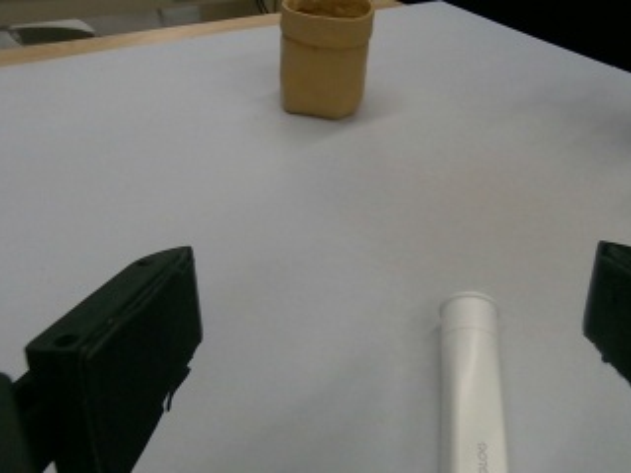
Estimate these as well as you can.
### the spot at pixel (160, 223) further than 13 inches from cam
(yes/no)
No

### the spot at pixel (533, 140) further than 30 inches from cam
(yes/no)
No

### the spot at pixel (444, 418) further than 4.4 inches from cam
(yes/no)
Yes

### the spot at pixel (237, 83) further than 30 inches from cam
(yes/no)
No

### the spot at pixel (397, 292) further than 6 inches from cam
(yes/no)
Yes

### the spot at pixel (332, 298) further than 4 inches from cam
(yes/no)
Yes

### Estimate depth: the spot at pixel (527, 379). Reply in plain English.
Looks like 7.1 inches.

